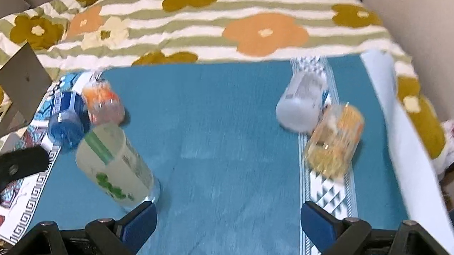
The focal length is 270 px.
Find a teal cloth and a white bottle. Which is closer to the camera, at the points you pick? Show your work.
Teal cloth: pixel (204, 126), depth: about 39.8 cm
White bottle: pixel (299, 106), depth: about 33.2 cm
Comparison: 33.2 < 39.8
Closer: white bottle
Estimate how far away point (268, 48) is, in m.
0.809
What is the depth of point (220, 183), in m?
0.338
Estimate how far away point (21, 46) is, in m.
0.964
